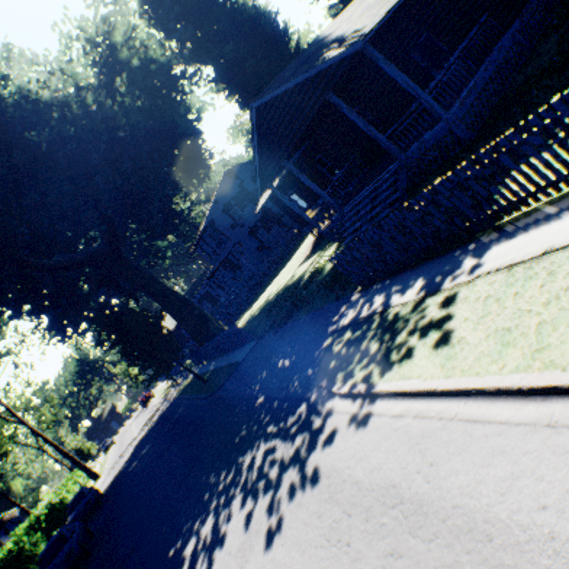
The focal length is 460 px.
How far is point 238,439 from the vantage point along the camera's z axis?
12.9 m

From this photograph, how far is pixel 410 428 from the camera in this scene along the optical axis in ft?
20.5

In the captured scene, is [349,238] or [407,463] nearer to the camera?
[407,463]

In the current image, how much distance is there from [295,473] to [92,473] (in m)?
46.4

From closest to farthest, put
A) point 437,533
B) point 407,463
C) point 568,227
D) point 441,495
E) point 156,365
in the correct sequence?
1. point 437,533
2. point 441,495
3. point 407,463
4. point 568,227
5. point 156,365

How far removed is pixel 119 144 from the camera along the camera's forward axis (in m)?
30.0

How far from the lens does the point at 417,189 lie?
1602 centimetres

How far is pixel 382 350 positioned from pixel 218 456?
23.6ft

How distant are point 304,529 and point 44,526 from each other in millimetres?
48137

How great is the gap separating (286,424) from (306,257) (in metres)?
19.9

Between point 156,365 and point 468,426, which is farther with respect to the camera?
point 156,365

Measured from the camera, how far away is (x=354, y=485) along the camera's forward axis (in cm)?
641

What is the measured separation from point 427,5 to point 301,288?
12.8 metres

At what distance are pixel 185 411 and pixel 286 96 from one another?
61.3ft

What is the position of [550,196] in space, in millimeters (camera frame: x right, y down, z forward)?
(4062, -1356, 7177)

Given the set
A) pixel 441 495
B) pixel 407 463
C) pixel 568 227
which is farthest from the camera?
pixel 568 227

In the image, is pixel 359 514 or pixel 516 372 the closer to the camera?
pixel 516 372

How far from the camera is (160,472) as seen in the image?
64.9 ft

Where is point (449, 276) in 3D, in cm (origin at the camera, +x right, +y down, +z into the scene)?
(289, -16, 829)

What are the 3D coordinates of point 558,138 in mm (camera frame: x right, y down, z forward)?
(3733, -2006, 6381)

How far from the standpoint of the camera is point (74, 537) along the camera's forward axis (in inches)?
819

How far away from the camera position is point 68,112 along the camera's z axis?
90.7 ft

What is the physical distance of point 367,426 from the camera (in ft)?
23.9
